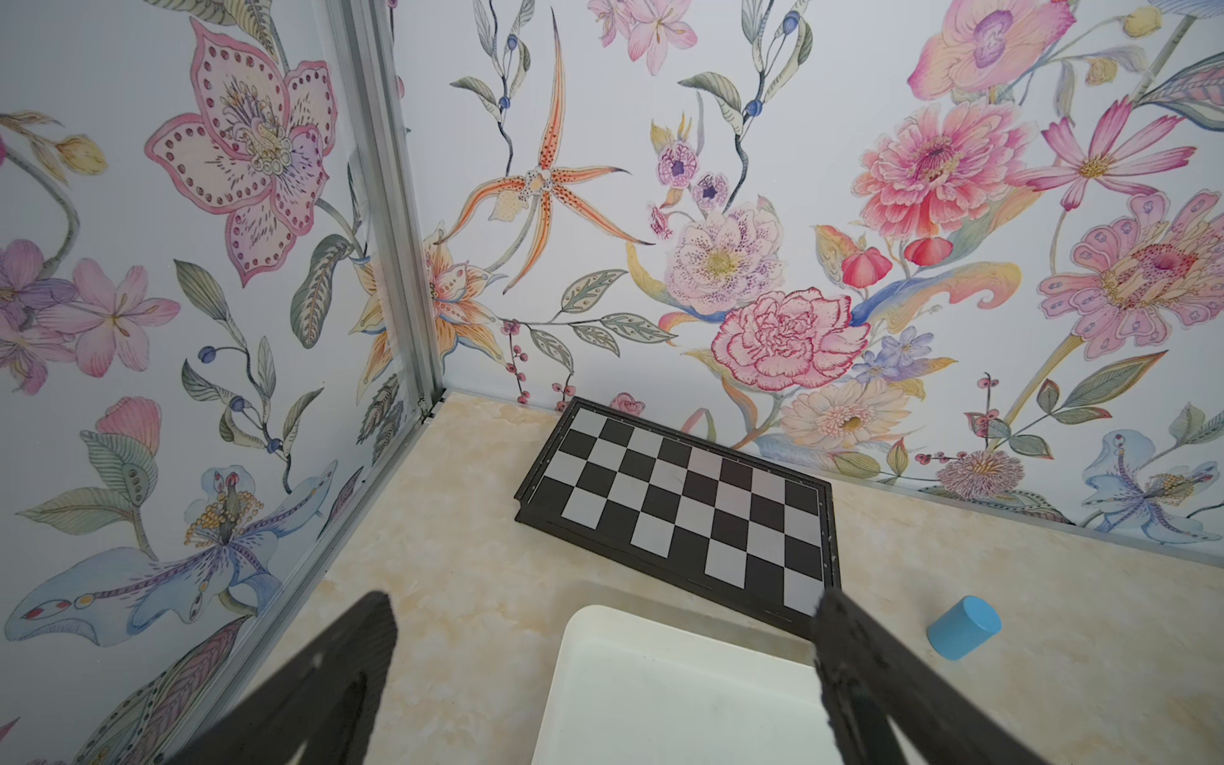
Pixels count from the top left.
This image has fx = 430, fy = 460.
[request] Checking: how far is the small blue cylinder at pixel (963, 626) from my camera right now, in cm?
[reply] 37.2 cm
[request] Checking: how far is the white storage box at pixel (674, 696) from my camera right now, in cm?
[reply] 34.4 cm
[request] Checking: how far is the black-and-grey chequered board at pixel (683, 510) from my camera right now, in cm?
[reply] 43.5 cm
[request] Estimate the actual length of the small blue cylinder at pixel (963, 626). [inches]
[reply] 2.4 in
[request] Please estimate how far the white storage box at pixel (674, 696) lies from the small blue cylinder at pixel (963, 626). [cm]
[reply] 26.0 cm
